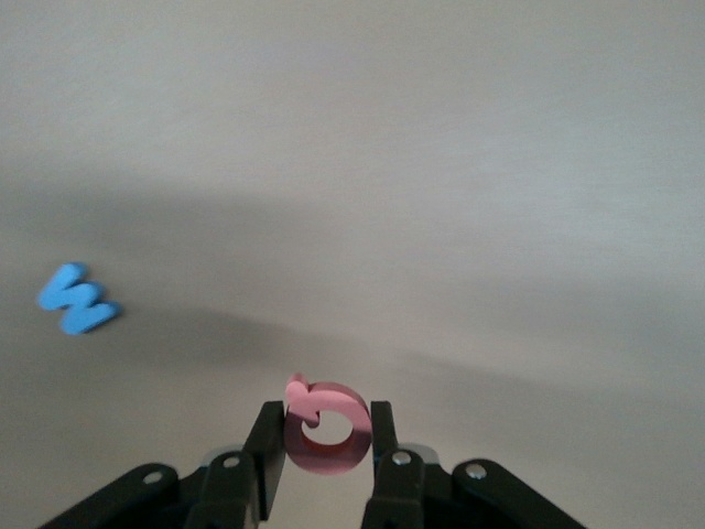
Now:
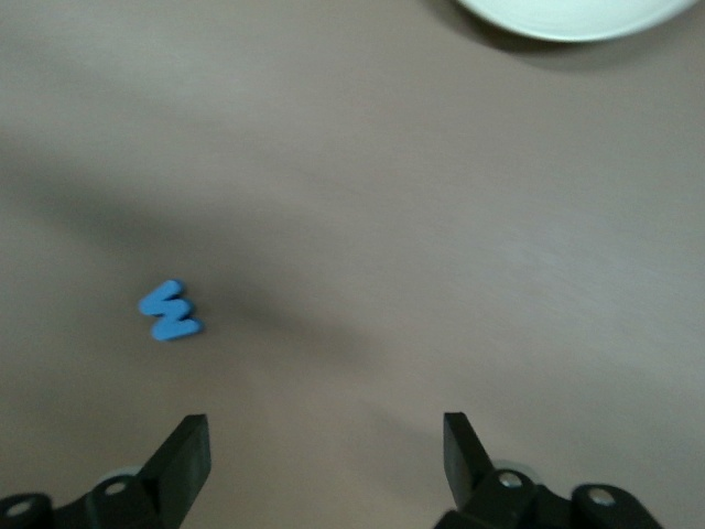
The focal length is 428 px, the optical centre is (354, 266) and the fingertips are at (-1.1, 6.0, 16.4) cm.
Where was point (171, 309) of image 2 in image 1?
[77, 297]
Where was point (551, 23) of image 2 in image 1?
out of view
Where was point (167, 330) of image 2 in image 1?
[79, 320]
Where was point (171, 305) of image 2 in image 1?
[75, 293]
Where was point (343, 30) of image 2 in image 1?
out of view
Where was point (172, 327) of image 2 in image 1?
[83, 317]
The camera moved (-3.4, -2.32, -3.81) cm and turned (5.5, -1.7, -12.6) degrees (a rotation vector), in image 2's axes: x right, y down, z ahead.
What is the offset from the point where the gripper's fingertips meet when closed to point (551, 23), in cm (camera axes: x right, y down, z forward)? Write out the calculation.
In image 1: out of view, so can't triangulate
Depth ≈ 25.9 cm
Right of the camera ≈ 12.1 cm
Down from the camera ≈ -14.9 cm
From the fingertips = (right, down, depth) - fingertips = (12.1, -14.9, 25.9) - (-1.1, 6.0, 16.4) = (13.2, -20.9, 9.5) cm
Between the fingers? no
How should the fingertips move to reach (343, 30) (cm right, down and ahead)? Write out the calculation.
In image 1: out of view, so can't triangulate
Depth ≈ 28.0 cm
Right of the camera ≈ -0.8 cm
Down from the camera ≈ -15.6 cm
From the fingertips = (right, down, depth) - fingertips = (-0.8, -15.6, 28.0) - (-1.1, 6.0, 16.4) = (0.3, -21.6, 11.6) cm
Between the fingers? no
